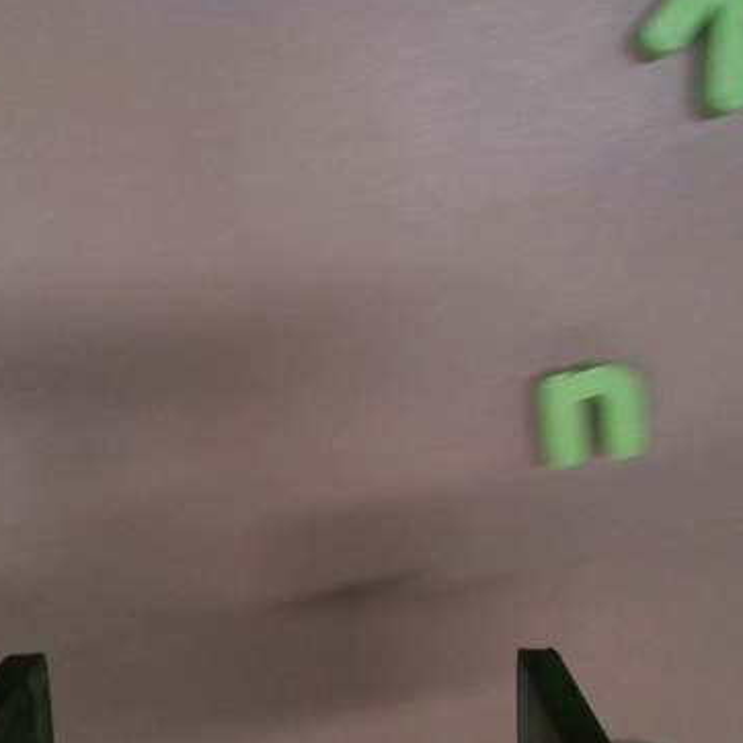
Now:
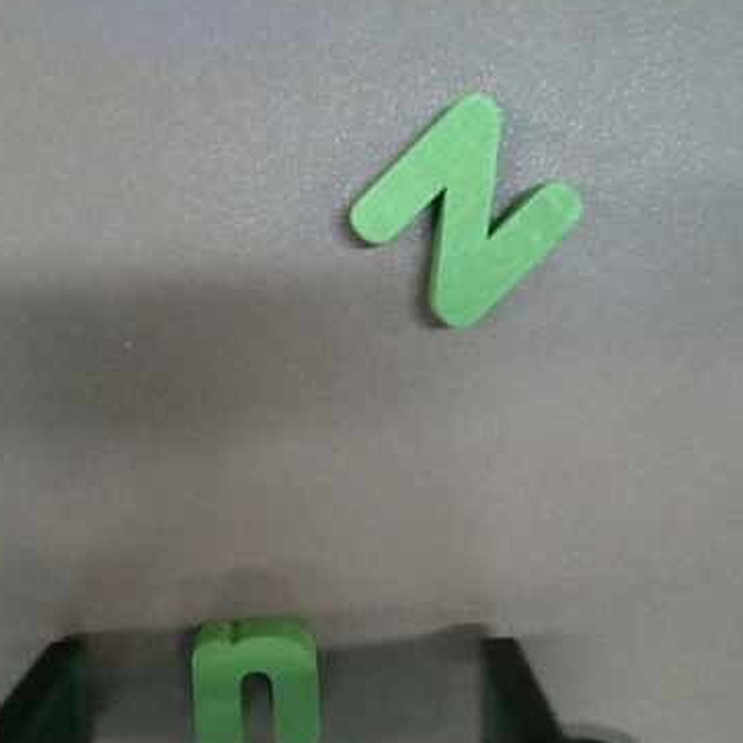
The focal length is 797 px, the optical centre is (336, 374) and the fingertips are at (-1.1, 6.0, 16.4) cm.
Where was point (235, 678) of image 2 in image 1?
[577, 400]
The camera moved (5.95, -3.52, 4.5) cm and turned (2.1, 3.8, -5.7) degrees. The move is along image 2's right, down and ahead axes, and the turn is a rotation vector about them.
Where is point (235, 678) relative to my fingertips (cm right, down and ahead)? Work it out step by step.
Same point in image 1: (577, 400)
Lens distortion: small
Without the rotation = (577, 400) rotated by (-2.1, -3.8, 5.7) degrees = (516, 449)
Disparity in x = 516 - 235 = 281 px
Pixels from centre = 516 - 336 = 180 px
Depth = (focal length · move right - pixels from centre · move ahead) / disparity = (797 · 5.95 - 180 · 4.5) / 281 = (4742.15 - 810) / 281 = 3932.15 / 281 = 14.0 cm
Right of the camera = (x - centre x) · depth / focal length = (235 - 336) · 14.0 / 797 = -1.8 cm
Down from the camera = (y - centre y) · depth / focal length = (678 - 374) · 14.0 / 797 = 5.3 cm
From the fingertips = (right, down, depth) - fingertips = (-1.8, 5.3, 14.0) - (-1.1, 6.0, 16.4) = (-0.7, -0.7, -2.4) cm
Between the fingers? yes
